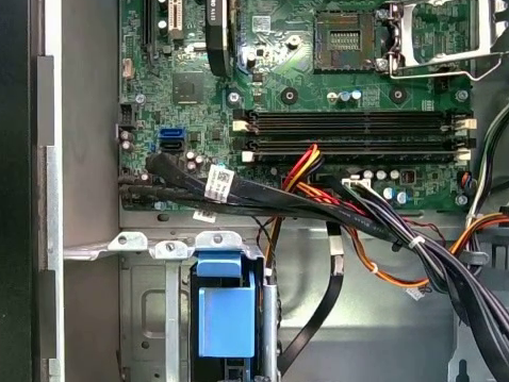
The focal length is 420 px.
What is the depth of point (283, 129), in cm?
28.6
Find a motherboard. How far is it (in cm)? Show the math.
Pixel: (252, 65)
Edges: (120, 88), (470, 88)
Size in the image = 470 - 120 = 350 px
Physical size ≈ 24.3 cm
Distance = focal length * physical size / size in the image = 420 * 24.3 / 350 = 29.2 cm
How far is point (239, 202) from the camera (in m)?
0.229
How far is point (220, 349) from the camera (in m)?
0.158
